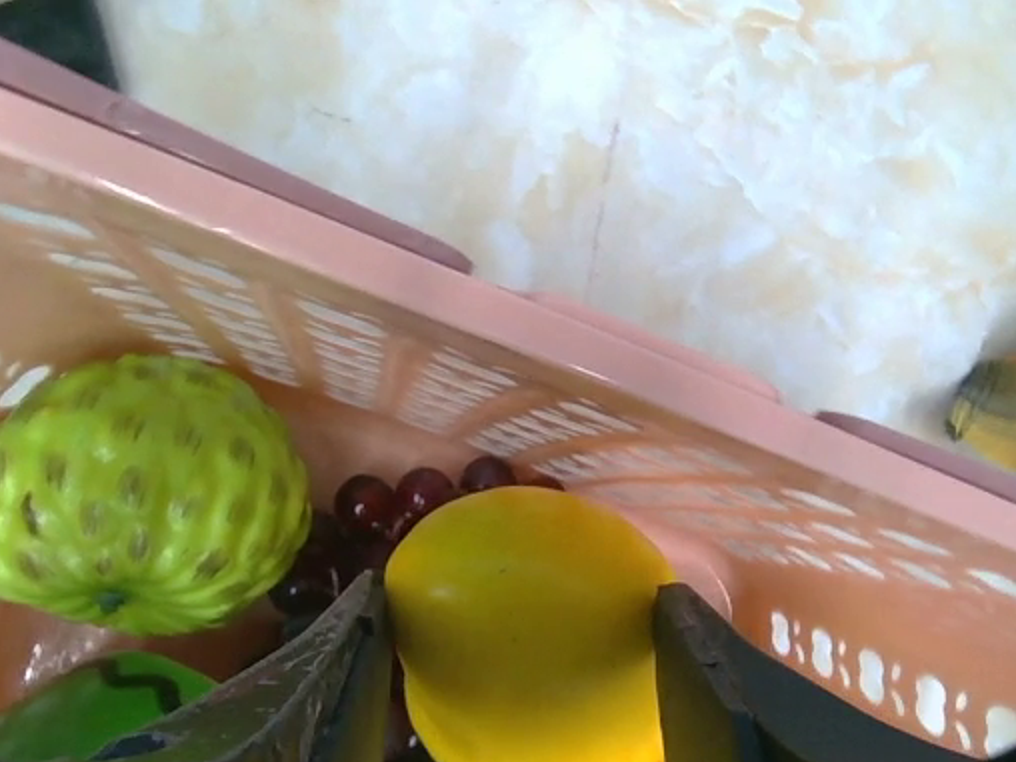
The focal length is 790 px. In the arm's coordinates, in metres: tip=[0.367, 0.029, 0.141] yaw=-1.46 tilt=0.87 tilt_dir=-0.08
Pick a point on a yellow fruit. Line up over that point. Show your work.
Yellow fruit: pixel (523, 587)
Where the gripper would land: (536, 588)
Offset right in the image ~ -0.006 m
Offset up in the image ~ 0.003 m
Image right, in the arm's axes = (cos(yaw), sin(yaw)) = (cos(-1.46), sin(-1.46)) = (0.111, -0.994)
Image up, in the arm's axes = (-sin(yaw), cos(yaw)) = (0.994, 0.111)
Move = offset right * image right + offset up * image up = -0.006 * (0.111, -0.994) + 0.003 * (0.994, 0.111) = (0.002, 0.006) m
New position = tip + move = (0.367, 0.029) + (0.002, 0.006) = (0.369, 0.035) m
Distance to move = sqrt(0.002**2 + 0.006**2) = 0.006 m
Lined up before the move (within 0.02 m)? 0.006 < 0.02, so yes
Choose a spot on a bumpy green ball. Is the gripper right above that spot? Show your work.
Bumpy green ball: pixel (137, 501)
Where the gripper would land: (536, 588)
Offset right in the image ~ -0.082 m
Offset up in the image ~ 0.014 m
Image right, in the arm's axes = (cos(yaw), sin(yaw)) = (cos(-1.46), sin(-1.46)) = (0.111, -0.994)
Image up, in the arm's axes = (-sin(yaw), cos(yaw)) = (0.994, 0.111)
Move = offset right * image right + offset up * image up = -0.082 * (0.111, -0.994) + 0.014 * (0.994, 0.111) = (0.005, 0.083) m
New position = tip + move = (0.367, 0.029) + (0.005, 0.083) = (0.372, 0.112) m
Distance to move = sqrt(0.005**2 + 0.083**2) = 0.083 m
Lined up (within 0.02 m)? 0.083 >= 0.02, so no
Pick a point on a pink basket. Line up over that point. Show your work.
Pink basket: pixel (989, 615)
Where the gripper would land: (536, 588)
Offset right in the image ~ 0.103 m
Offset up in the image ~ -0.008 m
Image right, in the arm's axes = (cos(yaw), sin(yaw)) = (cos(-1.46), sin(-1.46)) = (0.111, -0.994)
Image up, in the arm's axes = (-sin(yaw), cos(yaw)) = (0.994, 0.111)
Move = offset right * image right + offset up * image up = 0.103 * (0.111, -0.994) + (-0.008) * (0.994, 0.111) = (0.003, -0.103) m
New position = tip + move = (0.367, 0.029) + (0.003, -0.103) = (0.370, -0.074) m
Distance to move = sqrt(0.003**2 + (-0.103)**2) = 0.103 m
Lined up before the move (within 0.02 m)? 0.103 >= 0.02, so no
